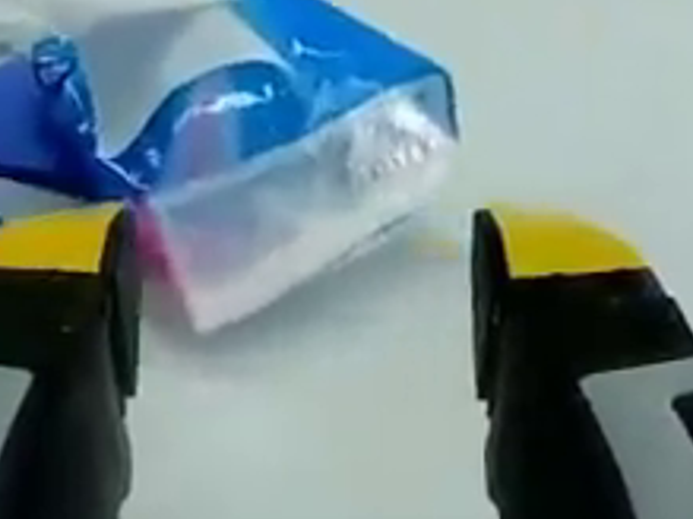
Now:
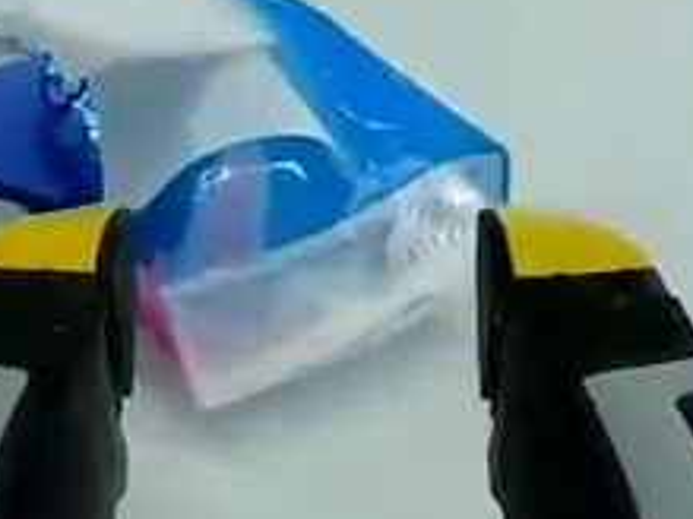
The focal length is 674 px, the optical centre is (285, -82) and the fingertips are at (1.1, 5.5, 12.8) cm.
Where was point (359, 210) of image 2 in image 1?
[317, 126]
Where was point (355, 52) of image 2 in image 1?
[312, 3]
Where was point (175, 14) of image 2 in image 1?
out of view
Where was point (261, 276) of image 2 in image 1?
[237, 185]
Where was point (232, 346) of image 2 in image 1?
[223, 259]
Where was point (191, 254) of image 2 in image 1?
[173, 171]
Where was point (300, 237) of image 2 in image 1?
[268, 148]
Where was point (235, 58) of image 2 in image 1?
[199, 13]
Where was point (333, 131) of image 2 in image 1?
[288, 58]
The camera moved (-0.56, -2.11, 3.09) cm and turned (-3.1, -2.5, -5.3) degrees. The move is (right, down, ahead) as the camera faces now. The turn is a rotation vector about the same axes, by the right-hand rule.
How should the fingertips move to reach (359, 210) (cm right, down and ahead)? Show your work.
Same point in image 1: (317, 126)
Lens distortion: too large to triangulate
Estimated depth ≈ 14.8 cm
Right of the camera ≈ 1.7 cm
Down from the camera ≈ 6.9 cm
Offset = (right, down, depth) - fingertips = (1.7, 6.9, 14.8) - (1.1, 5.5, 12.8) = (0.6, 1.4, 2.0) cm
Between the fingers? no
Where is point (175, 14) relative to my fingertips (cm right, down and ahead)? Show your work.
Same point in image 1: out of view, so can't triangulate
Estimated depth ≈ 19.0 cm
Right of the camera = (x - centre x) × depth / focal length = (175 - 285) × 19.0 / 674 = -3.1 cm
Down from the camera = (y - centre y) × depth / focal length = (14 - (-82)) × 19.0 / 674 = 2.7 cm
Offset = (right, down, depth) - fingertips = (-3.1, 2.7, 19.0) - (1.1, 5.5, 12.8) = (-4.2, -2.8, 6.2) cm
Between the fingers? no
